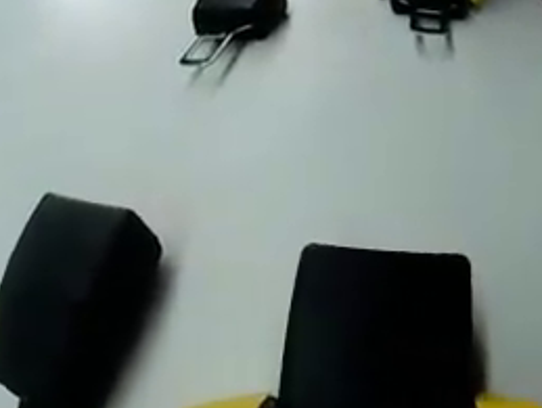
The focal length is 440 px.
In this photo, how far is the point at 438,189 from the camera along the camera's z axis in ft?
0.531

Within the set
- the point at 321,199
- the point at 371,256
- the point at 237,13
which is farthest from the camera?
the point at 237,13

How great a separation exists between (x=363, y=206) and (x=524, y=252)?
0.063m

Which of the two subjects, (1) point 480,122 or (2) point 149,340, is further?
(1) point 480,122

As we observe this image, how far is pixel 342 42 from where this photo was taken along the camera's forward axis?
23.1 centimetres

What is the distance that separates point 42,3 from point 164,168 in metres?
0.322

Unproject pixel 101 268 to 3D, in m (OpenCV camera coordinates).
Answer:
(-0.056, 0.021, 0.138)

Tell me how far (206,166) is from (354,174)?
6.4 cm

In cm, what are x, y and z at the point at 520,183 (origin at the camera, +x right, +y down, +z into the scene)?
(9.8, -0.8, 15.6)

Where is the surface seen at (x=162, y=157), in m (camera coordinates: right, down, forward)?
(-0.050, -0.020, 0.199)

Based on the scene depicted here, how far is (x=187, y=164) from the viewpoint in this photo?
19.4cm

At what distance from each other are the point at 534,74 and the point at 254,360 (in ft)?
0.630

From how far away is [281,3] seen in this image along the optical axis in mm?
258

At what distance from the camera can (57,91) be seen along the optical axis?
0.258 m

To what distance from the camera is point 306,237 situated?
0.526ft

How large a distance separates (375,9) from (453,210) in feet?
0.510

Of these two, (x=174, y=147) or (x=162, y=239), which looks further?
(x=174, y=147)

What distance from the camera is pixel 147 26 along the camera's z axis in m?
0.285

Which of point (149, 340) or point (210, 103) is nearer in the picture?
point (149, 340)

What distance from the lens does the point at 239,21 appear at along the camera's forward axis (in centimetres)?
24.3

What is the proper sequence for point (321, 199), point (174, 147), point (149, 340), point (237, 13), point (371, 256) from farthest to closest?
point (237, 13), point (174, 147), point (321, 199), point (149, 340), point (371, 256)

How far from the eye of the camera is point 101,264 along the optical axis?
138 mm
